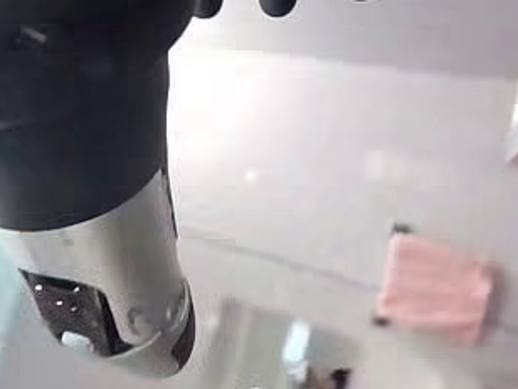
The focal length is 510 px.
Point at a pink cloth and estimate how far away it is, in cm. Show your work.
Pixel: (434, 288)
Opposite edges: (424, 328), (447, 245)
Apparent size = √((447 − 424)² + (328 − 245)²) = 86 px
True size ≈ 23.2 cm
Depth = focal length × true size ÷ apparent size = 510 × 23.2 ÷ 86 = 137.6 cm
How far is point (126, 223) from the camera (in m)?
0.10
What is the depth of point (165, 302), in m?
0.12
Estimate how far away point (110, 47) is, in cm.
6.1
